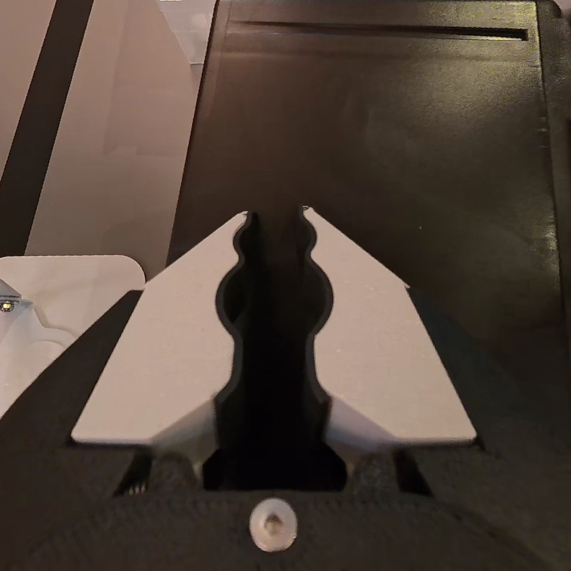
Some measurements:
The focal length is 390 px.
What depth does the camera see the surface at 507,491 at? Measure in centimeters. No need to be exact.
Around 6 centimeters.
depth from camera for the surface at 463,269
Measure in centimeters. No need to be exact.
14 centimeters from the camera.
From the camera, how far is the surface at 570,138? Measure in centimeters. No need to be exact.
Estimated at 15 centimeters.
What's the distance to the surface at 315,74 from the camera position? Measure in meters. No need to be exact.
Close to 0.16 meters.
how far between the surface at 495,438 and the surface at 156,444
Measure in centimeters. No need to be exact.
The distance is about 5 centimeters.
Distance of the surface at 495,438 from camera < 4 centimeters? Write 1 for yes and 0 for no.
0
